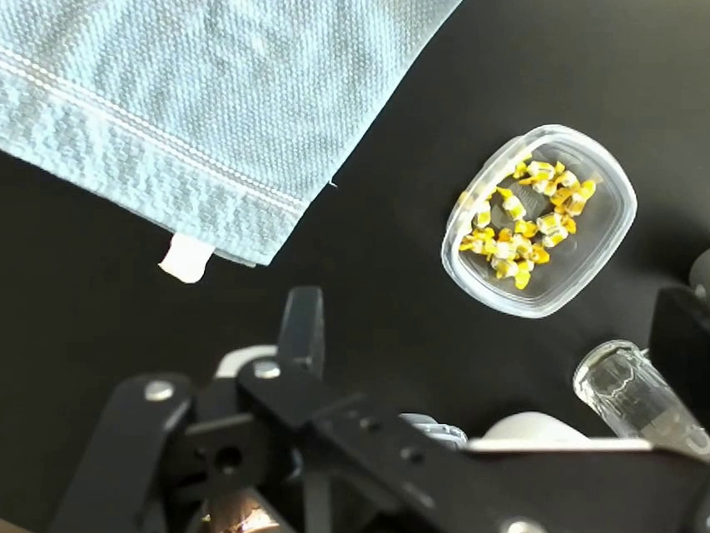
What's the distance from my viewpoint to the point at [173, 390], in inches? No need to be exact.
4 in.
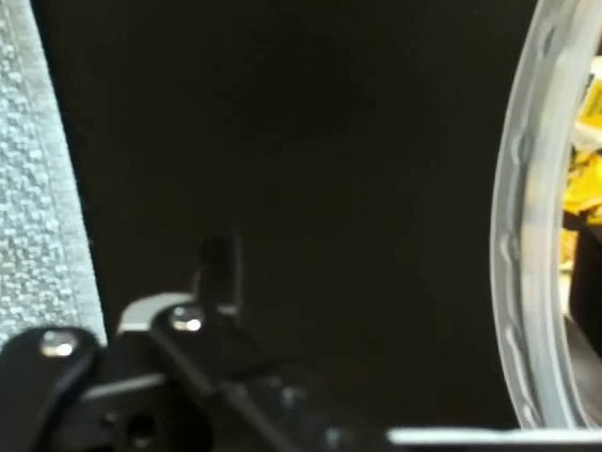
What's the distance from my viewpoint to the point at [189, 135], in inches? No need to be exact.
9 in.
